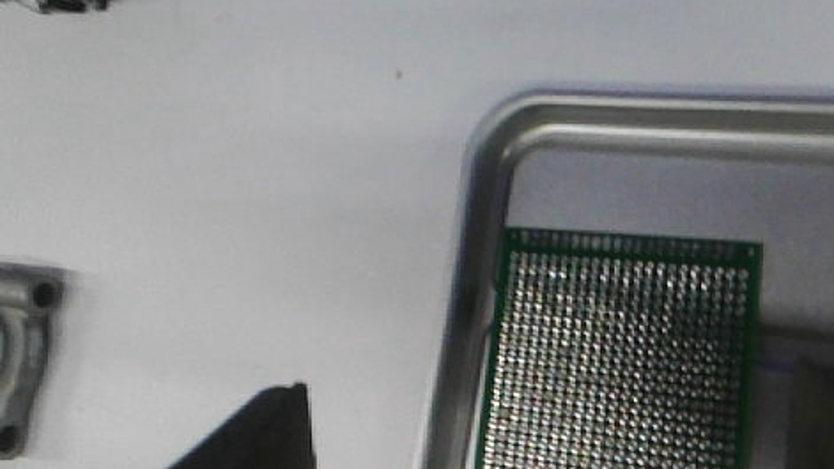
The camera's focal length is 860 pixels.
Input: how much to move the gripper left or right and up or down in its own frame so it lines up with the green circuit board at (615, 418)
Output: right 1.5 centimetres, then down 3.5 centimetres
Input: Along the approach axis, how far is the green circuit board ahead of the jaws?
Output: about 5.6 centimetres
